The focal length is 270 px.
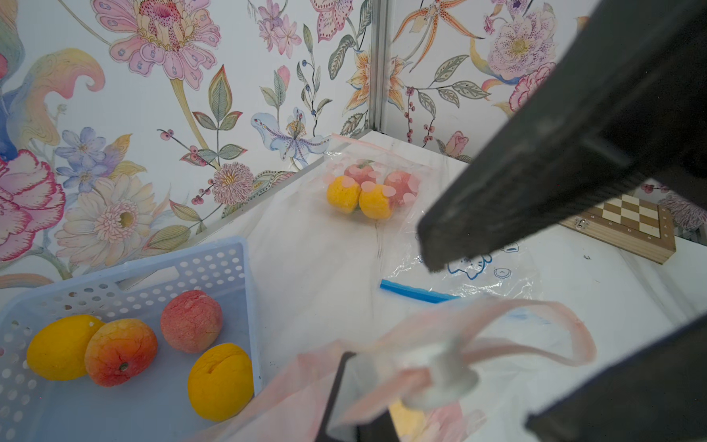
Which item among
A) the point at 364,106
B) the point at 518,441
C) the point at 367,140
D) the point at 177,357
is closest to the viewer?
the point at 518,441

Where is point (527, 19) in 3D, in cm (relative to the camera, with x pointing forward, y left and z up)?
(50.2, -33.3, 36.1)

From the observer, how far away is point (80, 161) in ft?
1.162

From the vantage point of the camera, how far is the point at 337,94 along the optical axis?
2.236 ft

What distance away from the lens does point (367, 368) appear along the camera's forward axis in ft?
0.277

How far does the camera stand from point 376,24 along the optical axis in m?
0.666

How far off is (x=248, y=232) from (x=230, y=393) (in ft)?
0.877

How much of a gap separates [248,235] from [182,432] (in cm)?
27.0

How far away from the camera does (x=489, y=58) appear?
57.1 centimetres

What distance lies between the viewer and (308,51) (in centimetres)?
56.8

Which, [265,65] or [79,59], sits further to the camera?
[265,65]

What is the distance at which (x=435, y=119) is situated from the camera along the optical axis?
2.352ft

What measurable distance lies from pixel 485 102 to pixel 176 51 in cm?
61.5

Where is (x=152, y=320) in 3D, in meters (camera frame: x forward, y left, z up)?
(0.367, 0.274, -0.126)

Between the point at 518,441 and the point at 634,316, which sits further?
the point at 634,316

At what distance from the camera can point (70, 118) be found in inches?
13.09

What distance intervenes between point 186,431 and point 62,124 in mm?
368

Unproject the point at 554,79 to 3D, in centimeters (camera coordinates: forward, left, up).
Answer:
(4.3, -3.3, 2.2)

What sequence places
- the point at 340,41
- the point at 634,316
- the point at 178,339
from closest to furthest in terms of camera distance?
the point at 178,339 < the point at 634,316 < the point at 340,41

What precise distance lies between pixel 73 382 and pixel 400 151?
0.667m

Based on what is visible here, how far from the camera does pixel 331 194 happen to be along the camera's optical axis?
47.8 cm

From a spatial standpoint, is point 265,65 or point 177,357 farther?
point 265,65

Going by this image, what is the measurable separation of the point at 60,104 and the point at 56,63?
0.043 m
